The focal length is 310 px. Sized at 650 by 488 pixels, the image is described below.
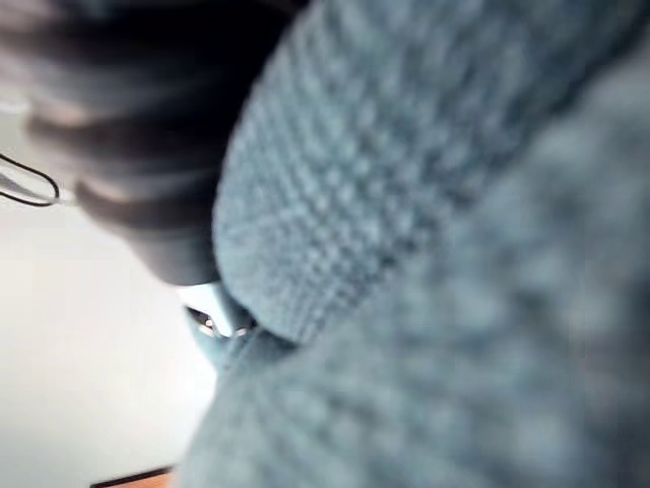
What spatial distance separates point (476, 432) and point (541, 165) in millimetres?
60

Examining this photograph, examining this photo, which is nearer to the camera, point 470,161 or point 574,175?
point 574,175

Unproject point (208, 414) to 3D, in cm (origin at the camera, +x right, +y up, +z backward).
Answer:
(-2.3, -3.4, -6.5)

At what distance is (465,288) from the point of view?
0.237ft

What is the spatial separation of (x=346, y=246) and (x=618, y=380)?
6.7cm

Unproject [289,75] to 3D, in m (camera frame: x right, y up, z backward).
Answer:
(-0.007, 0.049, -0.083)

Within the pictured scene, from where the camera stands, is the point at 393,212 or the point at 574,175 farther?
the point at 393,212

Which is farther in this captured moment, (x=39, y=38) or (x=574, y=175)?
(x=39, y=38)

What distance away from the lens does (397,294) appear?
0.287ft

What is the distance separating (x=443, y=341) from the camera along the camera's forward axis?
74 mm

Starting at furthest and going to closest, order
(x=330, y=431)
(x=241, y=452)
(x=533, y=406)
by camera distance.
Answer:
1. (x=330, y=431)
2. (x=533, y=406)
3. (x=241, y=452)

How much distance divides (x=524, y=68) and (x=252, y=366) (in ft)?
0.286

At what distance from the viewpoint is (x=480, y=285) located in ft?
0.228

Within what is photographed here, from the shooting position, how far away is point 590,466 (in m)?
0.057

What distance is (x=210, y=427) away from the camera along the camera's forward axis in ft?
0.191

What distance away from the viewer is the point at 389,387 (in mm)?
80

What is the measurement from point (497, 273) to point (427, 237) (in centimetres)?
3.7

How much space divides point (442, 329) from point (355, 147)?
0.156 feet

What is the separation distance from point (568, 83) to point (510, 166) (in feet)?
0.062

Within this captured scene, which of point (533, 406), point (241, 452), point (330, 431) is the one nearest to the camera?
point (241, 452)

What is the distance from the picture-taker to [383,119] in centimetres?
5.3

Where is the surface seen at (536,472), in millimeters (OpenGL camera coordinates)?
(44, -43, -60)

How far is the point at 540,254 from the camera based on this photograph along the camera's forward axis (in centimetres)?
4.6
